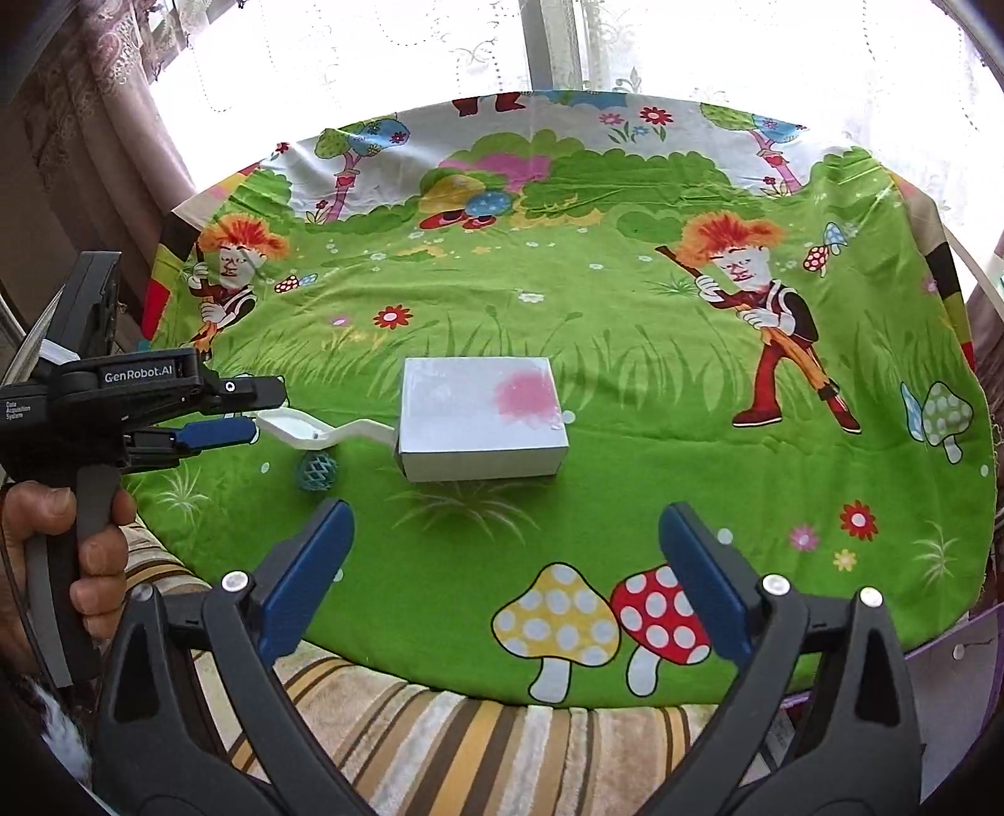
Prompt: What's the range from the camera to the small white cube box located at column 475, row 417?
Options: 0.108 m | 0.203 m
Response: 0.203 m

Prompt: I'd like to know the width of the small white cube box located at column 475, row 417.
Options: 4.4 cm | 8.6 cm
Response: 8.6 cm

